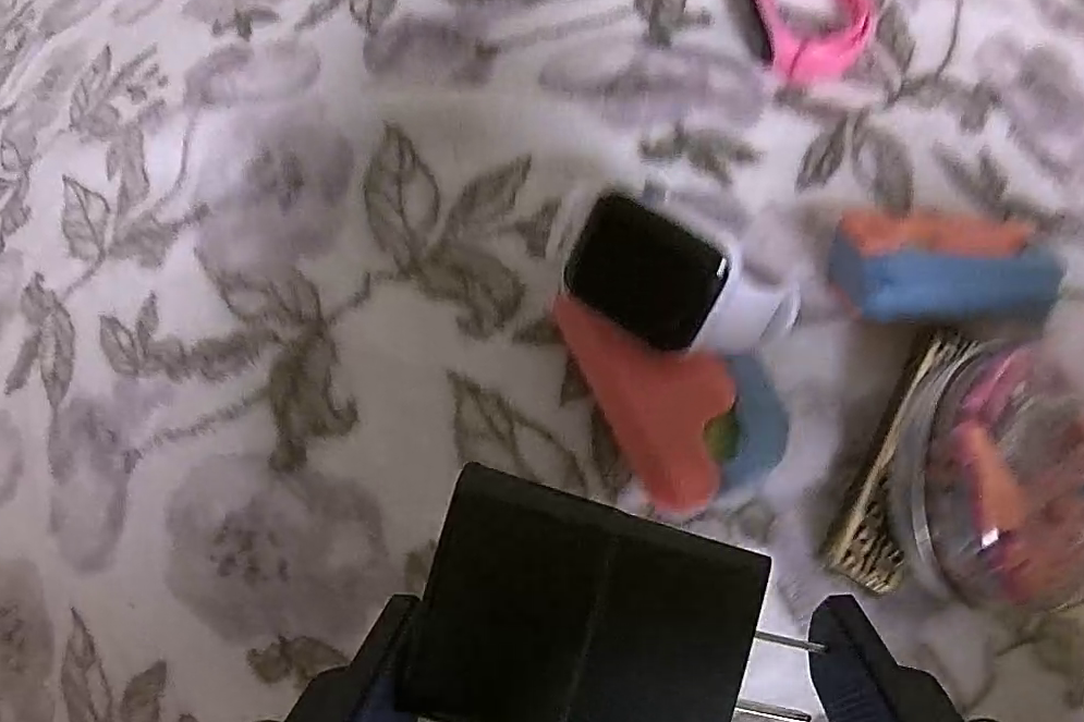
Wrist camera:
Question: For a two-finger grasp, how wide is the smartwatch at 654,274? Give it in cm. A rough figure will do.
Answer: 3 centimetres

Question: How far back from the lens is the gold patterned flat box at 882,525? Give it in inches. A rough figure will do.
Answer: 6 inches

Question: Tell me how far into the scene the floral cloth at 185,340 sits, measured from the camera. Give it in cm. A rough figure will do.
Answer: 19 centimetres

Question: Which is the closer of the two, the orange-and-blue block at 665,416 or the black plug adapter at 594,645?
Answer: the black plug adapter

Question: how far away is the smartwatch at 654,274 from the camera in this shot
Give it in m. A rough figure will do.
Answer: 0.15 metres

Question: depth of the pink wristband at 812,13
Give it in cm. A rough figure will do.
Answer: 22 centimetres

